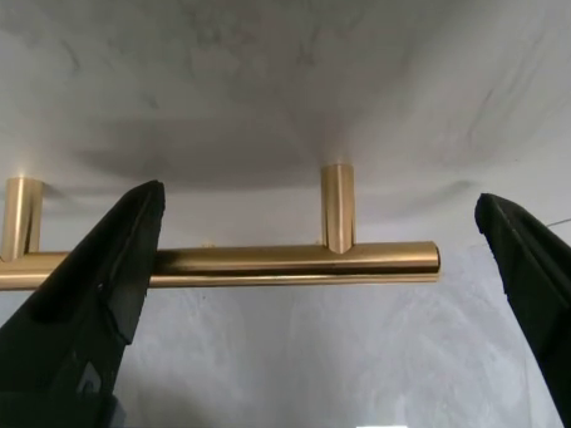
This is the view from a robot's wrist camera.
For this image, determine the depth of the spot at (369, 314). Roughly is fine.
52 cm
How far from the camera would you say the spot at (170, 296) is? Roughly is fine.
54 cm
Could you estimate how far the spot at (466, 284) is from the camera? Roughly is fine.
52 cm
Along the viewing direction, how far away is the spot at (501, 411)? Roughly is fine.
49 cm
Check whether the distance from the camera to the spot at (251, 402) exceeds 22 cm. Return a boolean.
True
